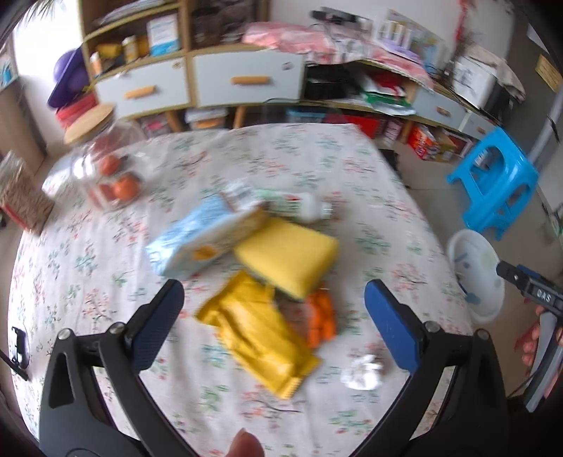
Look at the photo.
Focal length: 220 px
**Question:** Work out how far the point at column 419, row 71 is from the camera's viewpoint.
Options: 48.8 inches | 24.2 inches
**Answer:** 24.2 inches

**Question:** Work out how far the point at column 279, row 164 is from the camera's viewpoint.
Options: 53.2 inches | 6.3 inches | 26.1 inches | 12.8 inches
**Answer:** 12.8 inches

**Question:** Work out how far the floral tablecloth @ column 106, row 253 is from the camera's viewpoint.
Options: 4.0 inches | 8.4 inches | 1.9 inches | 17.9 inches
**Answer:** 8.4 inches

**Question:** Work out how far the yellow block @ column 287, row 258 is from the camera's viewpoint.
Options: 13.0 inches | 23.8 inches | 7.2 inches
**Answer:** 7.2 inches

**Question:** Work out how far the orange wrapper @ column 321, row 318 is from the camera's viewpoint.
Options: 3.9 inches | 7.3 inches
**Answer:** 7.3 inches

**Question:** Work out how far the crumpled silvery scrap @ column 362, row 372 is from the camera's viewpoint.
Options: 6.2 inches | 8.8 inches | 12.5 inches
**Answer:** 6.2 inches

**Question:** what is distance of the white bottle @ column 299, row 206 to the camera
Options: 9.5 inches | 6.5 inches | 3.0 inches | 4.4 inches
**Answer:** 9.5 inches

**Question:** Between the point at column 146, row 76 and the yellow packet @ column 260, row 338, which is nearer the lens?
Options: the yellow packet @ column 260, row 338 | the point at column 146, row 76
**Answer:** the yellow packet @ column 260, row 338

